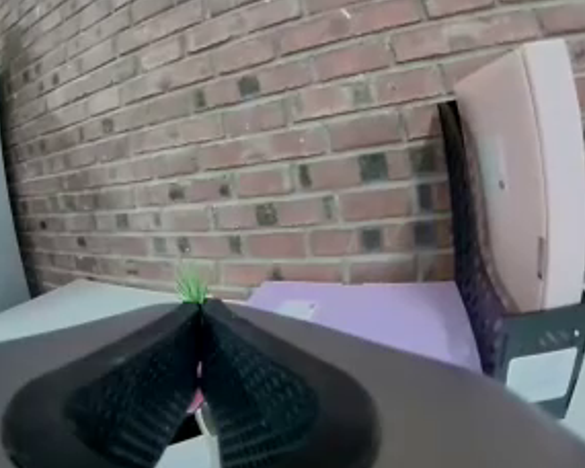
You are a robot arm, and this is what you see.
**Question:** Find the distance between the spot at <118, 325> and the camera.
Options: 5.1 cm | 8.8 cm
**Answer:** 8.8 cm

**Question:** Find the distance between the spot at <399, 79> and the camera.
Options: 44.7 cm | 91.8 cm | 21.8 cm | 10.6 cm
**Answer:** 44.7 cm

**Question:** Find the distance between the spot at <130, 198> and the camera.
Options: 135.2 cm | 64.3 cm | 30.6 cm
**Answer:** 64.3 cm

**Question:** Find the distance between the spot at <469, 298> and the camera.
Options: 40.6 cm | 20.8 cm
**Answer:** 40.6 cm

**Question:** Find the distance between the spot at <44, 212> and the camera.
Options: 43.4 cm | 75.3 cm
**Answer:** 75.3 cm

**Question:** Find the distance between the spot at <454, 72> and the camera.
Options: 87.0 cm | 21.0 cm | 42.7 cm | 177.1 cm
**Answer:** 42.7 cm

